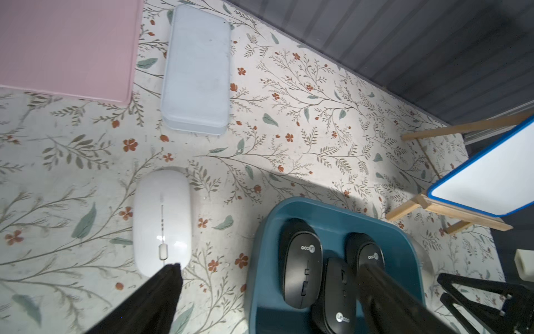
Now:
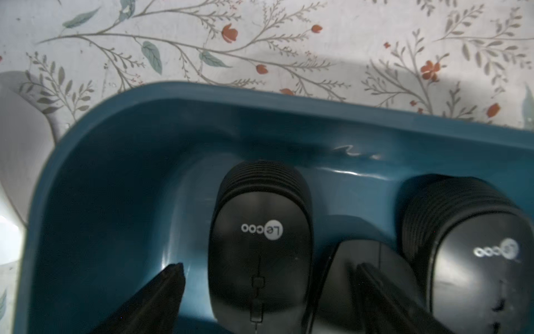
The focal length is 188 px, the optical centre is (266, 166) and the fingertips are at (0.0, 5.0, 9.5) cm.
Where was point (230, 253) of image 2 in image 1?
[297, 259]
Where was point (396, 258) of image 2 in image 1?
[346, 263]
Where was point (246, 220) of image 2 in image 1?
[302, 244]
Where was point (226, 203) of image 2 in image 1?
[294, 238]
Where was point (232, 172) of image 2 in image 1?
[288, 226]
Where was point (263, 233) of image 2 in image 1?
[309, 250]
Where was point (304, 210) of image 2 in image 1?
[318, 242]
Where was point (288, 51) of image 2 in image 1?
[302, 179]
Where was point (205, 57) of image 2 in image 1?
[271, 176]
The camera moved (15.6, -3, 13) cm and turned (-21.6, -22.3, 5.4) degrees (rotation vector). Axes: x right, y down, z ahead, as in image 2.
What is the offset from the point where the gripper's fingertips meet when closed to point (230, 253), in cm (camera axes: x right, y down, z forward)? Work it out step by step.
In image 1: (297, 259)
Lens distortion: small
Corrected for the turn = (297, 259) rotated by (21.6, 22.3, -5.4) degrees = (380, 181)
Shift in x = 380 - 230 = 150 px
Pixels from centre = 380 - 266 = 114 px
Depth = (focal length × move right - pixels from centre × move ahead) / shift = (188 × 15.6 - 114 × 13) / 150 = (2932.8 - 1482) / 150 = 1450.8 / 150 = 9.7 cm
Right of the camera ≈ -1.9 cm
Down from the camera ≈ 4.2 cm
Offset = (right, down, depth) - fingertips = (-1.9, 4.2, 9.7) - (0.0, 5.0, 9.5) = (-1.9, -0.8, 0.2) cm
Would the fingertips close on that exact spot? maybe
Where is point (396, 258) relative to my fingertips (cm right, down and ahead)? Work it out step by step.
In image 1: (346, 263)
Lens distortion: small, but non-square pixels can throw off triangulation
Depth ≈ 10.5 cm
Right of the camera ≈ 7.3 cm
Down from the camera ≈ 4.8 cm
Offset = (right, down, depth) - fingertips = (7.3, 4.8, 10.5) - (0.0, 5.0, 9.5) = (7.3, -0.2, 1.0) cm
Would the fingertips close on that exact spot? no
